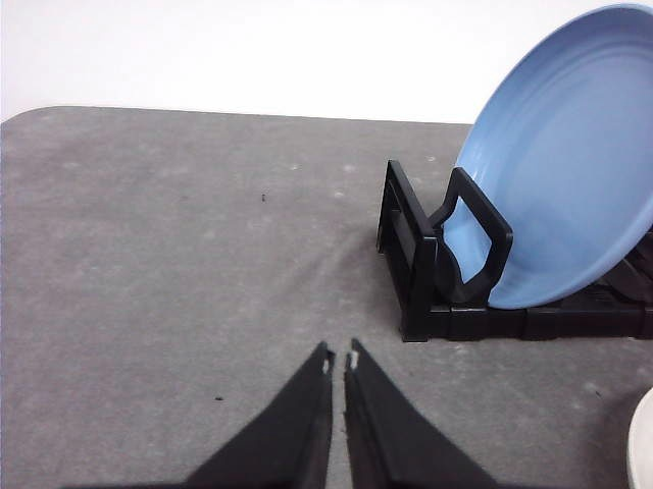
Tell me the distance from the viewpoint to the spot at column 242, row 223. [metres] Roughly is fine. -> 0.42 m.
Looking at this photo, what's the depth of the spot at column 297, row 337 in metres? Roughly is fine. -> 0.30 m.
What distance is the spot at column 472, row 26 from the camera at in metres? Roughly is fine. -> 0.65 m.
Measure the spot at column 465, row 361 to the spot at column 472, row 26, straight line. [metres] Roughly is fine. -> 0.53 m.
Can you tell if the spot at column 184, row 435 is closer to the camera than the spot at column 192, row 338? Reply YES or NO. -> YES.
